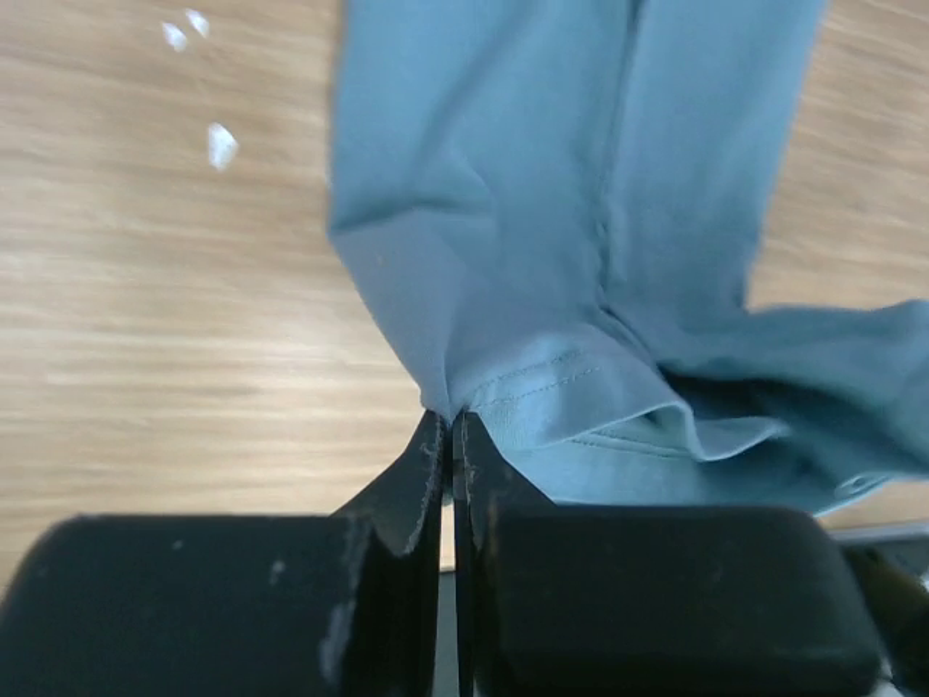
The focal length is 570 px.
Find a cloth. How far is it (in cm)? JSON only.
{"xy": [556, 166], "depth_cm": 28.0}
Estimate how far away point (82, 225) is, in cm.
22.5
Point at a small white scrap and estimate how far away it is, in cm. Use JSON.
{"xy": [224, 145], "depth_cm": 23.2}
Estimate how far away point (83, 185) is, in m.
0.220
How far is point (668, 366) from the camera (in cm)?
27.8
